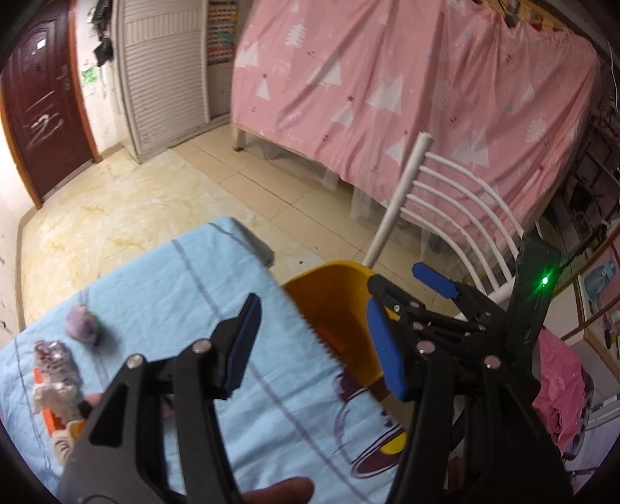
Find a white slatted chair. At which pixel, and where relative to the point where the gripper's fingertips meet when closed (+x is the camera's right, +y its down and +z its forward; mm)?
(453, 202), offset (282, -121, 287)

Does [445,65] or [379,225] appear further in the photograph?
[379,225]

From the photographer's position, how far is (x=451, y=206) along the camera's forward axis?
101.5 centimetres

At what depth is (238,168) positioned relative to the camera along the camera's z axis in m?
1.612

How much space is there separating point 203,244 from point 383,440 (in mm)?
303

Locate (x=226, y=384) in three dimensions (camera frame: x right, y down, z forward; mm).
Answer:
(-29, 46, 66)

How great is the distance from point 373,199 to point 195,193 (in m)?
1.107

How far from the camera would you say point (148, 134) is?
1.455 metres

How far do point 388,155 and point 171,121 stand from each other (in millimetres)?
1754

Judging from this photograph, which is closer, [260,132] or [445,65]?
[445,65]

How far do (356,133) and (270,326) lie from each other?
1.151m

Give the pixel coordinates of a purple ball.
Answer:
[82,324]

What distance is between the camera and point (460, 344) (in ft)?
0.408

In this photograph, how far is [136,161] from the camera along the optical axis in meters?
1.533

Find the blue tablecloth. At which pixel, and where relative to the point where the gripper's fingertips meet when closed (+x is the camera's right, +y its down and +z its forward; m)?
[163,287], offset (-0.174, 0.014, 0.104)

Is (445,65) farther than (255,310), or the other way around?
(445,65)

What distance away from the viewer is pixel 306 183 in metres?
1.585

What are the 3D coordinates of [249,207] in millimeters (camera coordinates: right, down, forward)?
(-384, -221, 1378)

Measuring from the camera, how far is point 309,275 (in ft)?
1.339

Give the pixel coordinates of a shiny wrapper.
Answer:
(54, 368)

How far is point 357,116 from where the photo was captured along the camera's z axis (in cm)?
109.6
